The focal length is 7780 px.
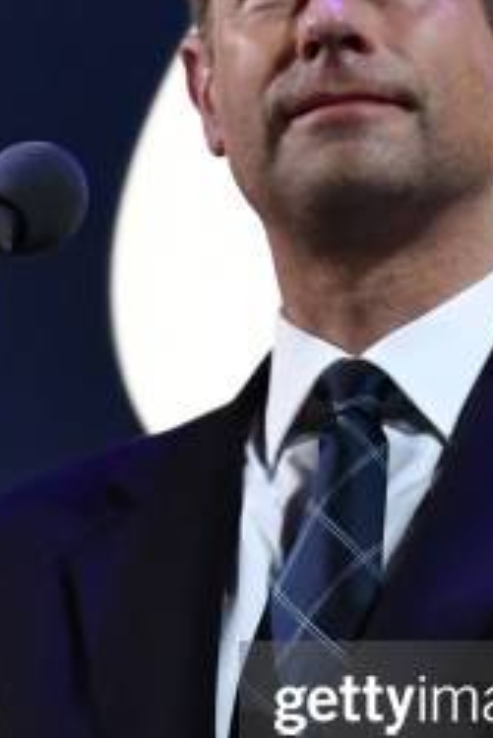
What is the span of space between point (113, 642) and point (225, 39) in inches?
21.4

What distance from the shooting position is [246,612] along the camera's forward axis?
4.79 metres

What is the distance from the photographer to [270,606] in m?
4.74

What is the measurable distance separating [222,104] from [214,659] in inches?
22.2

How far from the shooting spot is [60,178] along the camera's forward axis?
177 inches

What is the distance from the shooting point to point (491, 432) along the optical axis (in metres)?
4.86

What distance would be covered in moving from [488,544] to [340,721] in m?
0.19

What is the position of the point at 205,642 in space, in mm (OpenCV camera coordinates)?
(-25, 165, 4703)

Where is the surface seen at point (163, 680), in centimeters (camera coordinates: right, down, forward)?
(-5, 19, 465)

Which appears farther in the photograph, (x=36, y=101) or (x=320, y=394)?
(x=36, y=101)

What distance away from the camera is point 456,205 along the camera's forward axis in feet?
16.7

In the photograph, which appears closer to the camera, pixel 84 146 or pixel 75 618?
pixel 75 618

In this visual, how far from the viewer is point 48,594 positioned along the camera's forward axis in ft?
16.1

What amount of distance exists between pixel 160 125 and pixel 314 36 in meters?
2.69

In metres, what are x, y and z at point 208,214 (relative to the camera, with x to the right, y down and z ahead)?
(-0.04, -0.15, 7.57)

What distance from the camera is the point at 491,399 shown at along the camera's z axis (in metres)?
4.92

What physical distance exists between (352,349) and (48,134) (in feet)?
8.57

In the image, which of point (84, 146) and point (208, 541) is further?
point (84, 146)

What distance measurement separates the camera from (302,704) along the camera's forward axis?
457cm

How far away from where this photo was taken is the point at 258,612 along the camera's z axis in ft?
15.6

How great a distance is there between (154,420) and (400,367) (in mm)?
2339
